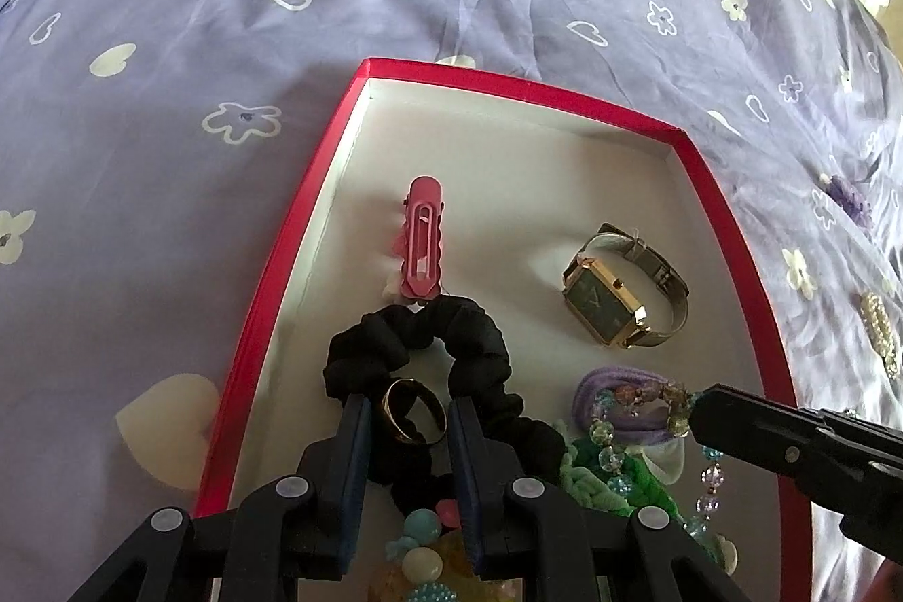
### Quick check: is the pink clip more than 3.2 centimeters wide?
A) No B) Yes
A

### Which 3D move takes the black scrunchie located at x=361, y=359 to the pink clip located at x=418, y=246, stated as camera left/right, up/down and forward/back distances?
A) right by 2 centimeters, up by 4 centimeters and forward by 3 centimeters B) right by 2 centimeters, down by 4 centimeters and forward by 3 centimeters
A

